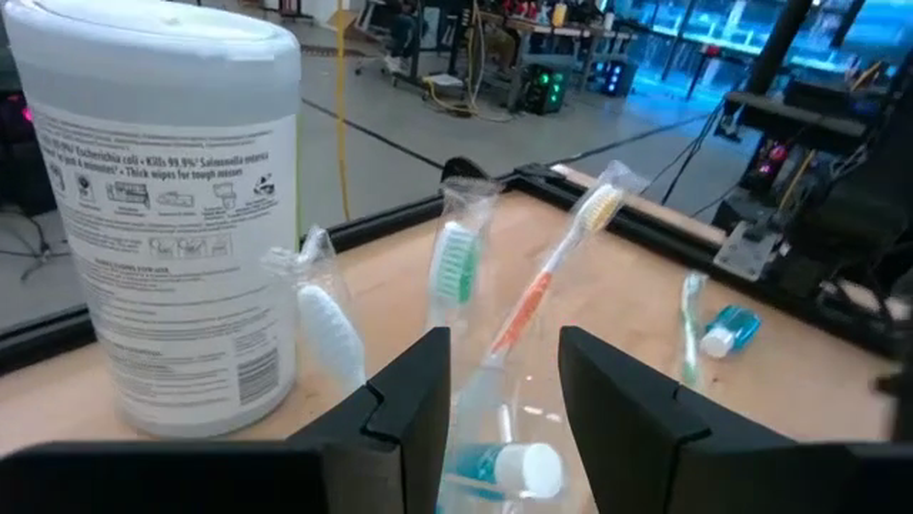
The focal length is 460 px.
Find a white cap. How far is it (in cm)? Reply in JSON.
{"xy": [528, 464], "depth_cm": 19.6}
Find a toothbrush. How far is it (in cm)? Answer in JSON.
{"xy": [454, 259], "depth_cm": 18.3}
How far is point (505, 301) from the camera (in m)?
0.438
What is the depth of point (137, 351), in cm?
22.5
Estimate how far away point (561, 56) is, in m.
4.736
